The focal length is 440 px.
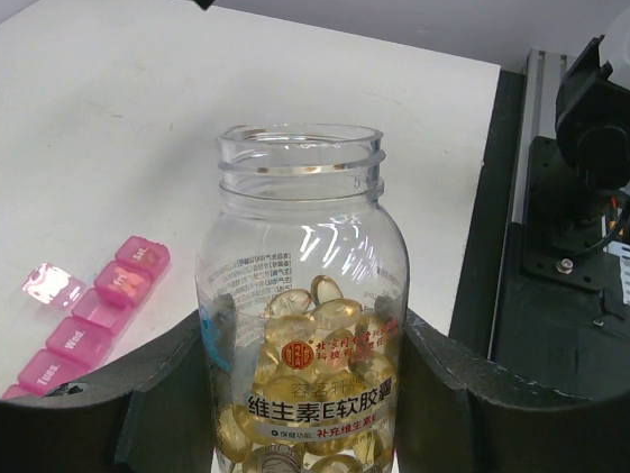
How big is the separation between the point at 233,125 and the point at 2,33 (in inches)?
15.51

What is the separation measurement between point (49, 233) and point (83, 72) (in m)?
0.269

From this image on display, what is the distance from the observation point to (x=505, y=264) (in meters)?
0.399

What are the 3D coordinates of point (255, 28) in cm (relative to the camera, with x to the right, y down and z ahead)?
(-8.7, -30.2, 65.0)

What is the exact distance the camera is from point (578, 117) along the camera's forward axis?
13.41 inches

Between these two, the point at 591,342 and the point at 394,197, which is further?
the point at 394,197

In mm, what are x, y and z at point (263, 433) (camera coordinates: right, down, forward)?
(-12, 44, 96)

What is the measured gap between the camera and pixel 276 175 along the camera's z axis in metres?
0.089

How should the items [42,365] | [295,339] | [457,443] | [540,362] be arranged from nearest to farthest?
[457,443] → [295,339] → [42,365] → [540,362]

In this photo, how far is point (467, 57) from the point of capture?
0.672 meters

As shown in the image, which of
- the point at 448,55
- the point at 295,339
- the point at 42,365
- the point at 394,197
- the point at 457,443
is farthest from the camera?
the point at 448,55

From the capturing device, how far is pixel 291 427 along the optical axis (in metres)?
0.094

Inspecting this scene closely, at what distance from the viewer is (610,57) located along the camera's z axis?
31.7 centimetres

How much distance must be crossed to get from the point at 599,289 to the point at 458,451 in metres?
0.379

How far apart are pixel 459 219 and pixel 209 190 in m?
0.250

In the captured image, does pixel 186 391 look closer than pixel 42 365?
Yes

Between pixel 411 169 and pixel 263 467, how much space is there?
1.359 feet

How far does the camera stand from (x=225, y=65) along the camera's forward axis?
58.7 centimetres

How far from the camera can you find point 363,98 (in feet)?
1.815

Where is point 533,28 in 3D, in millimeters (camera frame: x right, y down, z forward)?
(302, -286, 618)

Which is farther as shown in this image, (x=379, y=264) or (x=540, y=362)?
(x=540, y=362)

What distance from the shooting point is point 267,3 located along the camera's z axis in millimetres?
713

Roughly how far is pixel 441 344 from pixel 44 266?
34.1 centimetres
